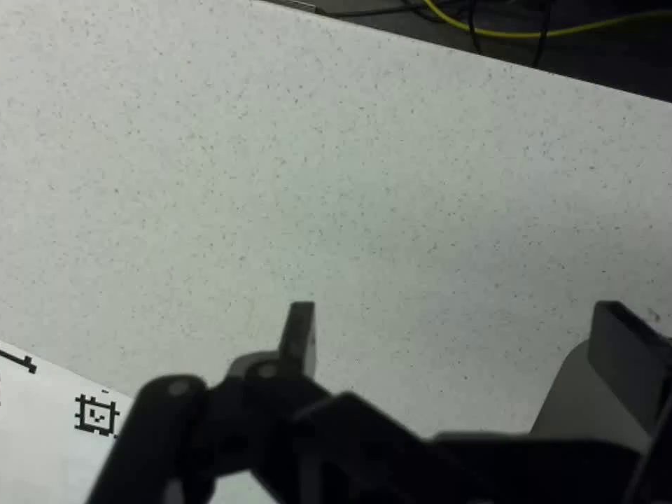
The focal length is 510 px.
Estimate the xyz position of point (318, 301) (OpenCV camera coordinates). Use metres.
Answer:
(-0.013, 0.038, 0.395)

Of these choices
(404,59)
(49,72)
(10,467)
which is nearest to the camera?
(404,59)

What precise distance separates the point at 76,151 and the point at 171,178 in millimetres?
71

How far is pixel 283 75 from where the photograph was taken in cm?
33.9

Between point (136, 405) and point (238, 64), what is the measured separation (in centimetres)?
28.3

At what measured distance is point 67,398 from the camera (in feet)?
1.516

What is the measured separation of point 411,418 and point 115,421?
0.861 feet

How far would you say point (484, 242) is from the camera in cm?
36.1

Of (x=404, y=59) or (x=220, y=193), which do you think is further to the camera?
(x=220, y=193)

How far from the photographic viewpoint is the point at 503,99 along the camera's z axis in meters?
0.326

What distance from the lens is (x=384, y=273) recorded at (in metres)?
0.379

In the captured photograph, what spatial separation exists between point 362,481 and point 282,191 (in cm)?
30.1

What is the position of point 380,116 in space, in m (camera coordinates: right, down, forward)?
(0.030, -0.090, 0.340)

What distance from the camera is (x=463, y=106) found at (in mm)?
331

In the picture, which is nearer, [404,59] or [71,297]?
[404,59]

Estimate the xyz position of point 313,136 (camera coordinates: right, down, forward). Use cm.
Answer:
(-1.5, -7.9, 35.0)

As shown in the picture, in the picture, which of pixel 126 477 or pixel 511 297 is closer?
pixel 126 477

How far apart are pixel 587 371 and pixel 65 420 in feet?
1.471

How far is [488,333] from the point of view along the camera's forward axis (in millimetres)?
385

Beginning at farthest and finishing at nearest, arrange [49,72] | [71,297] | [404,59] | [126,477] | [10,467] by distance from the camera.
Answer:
[10,467] > [71,297] > [49,72] > [404,59] > [126,477]

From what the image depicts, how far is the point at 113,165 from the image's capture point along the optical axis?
0.378 meters

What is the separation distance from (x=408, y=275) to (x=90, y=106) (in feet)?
0.834

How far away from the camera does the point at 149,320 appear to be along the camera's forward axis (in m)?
0.421
